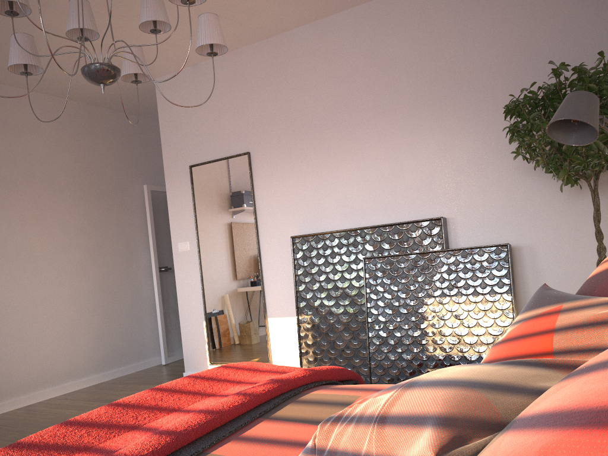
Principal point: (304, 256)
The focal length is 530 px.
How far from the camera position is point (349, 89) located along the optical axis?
405 cm

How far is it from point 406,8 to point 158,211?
362 centimetres

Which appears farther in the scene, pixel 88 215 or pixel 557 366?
pixel 88 215

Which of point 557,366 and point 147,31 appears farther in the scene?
point 147,31

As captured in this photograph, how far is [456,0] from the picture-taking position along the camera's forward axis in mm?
3617

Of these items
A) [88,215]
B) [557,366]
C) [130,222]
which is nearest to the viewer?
[557,366]

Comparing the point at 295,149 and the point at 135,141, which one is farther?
the point at 135,141

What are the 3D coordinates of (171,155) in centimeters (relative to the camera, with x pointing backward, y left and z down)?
(-500, 126, -97)

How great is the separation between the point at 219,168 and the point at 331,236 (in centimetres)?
130

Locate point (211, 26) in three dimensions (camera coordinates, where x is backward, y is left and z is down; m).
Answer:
(-2.58, 0.46, -1.13)

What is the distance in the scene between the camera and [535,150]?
115 inches

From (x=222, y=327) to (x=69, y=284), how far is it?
1.67m

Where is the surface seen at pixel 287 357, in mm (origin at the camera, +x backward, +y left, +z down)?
(-4460, 144, 850)

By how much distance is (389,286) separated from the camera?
377 centimetres

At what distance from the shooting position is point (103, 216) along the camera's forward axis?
5.62m

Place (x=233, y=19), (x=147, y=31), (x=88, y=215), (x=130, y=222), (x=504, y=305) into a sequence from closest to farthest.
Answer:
(x=147, y=31)
(x=504, y=305)
(x=233, y=19)
(x=88, y=215)
(x=130, y=222)

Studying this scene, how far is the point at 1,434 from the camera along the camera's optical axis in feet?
12.6

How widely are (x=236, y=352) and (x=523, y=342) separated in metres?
3.57

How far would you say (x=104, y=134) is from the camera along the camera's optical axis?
18.8ft

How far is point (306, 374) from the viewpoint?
2.02 meters

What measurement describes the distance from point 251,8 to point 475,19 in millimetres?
1587

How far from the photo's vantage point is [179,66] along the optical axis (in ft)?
15.7

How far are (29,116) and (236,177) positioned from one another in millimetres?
2141
